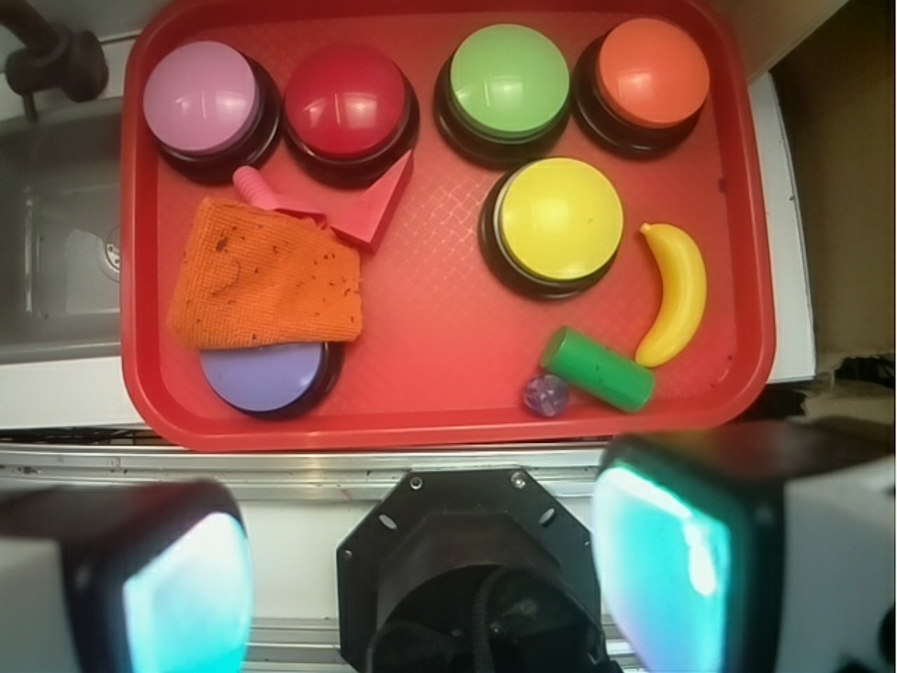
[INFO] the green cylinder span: 0.066 metres
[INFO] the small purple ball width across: 0.028 metres
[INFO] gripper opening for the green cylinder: 0.029 metres
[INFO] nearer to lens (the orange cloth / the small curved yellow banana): The orange cloth
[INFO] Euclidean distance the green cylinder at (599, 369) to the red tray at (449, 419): 0.094 metres
